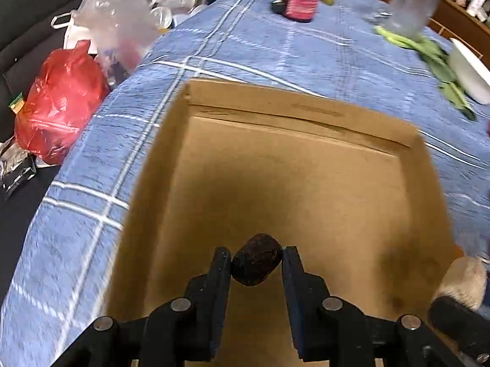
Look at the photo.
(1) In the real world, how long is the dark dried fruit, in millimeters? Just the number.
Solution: 27
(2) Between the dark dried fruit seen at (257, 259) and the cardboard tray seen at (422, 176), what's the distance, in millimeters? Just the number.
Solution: 164
